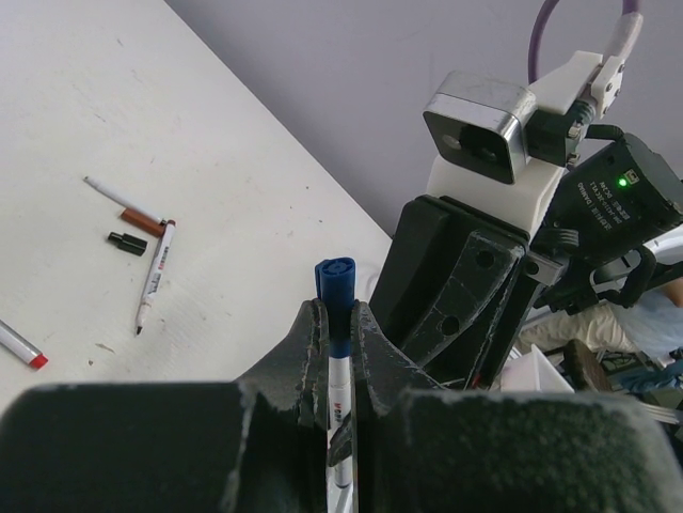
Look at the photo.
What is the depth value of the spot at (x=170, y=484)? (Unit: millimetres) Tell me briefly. The z-distance from the camera to the spot at (x=170, y=484) is 33 millimetres.
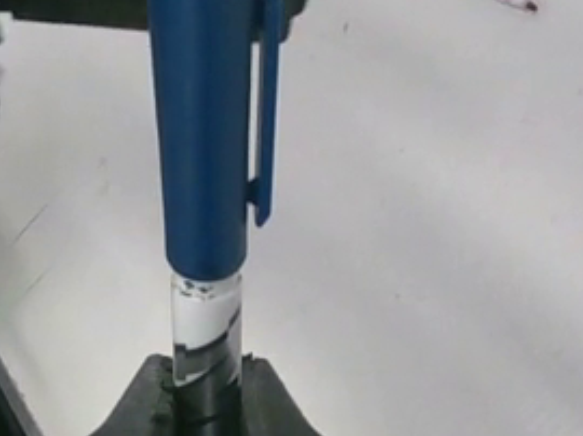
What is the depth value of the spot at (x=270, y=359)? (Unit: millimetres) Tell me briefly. The z-distance from the camera to the spot at (x=270, y=359) is 399 millimetres.
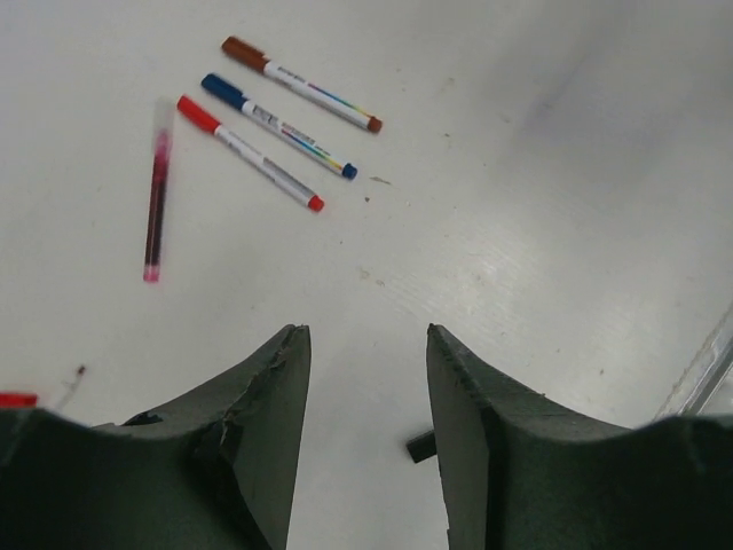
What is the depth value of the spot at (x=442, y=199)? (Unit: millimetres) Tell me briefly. The z-distance from the camera to the spot at (x=442, y=199) is 312 millimetres.
